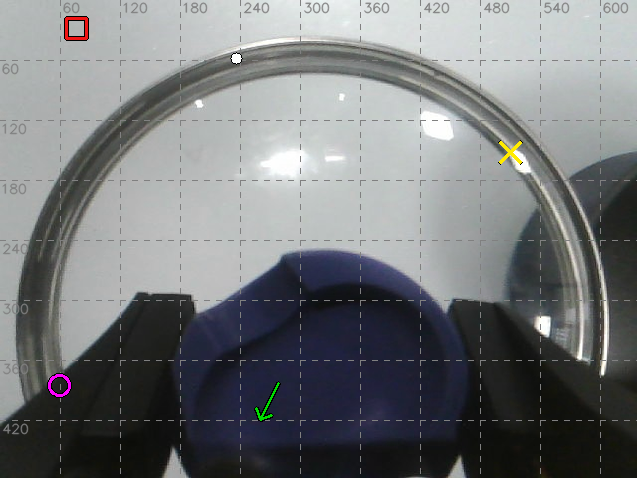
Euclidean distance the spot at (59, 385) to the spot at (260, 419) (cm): 3
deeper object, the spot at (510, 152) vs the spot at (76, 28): spot at (76, 28)
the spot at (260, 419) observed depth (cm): 8
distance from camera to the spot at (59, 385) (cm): 8
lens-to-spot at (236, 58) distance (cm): 16
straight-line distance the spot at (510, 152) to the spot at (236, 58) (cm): 10
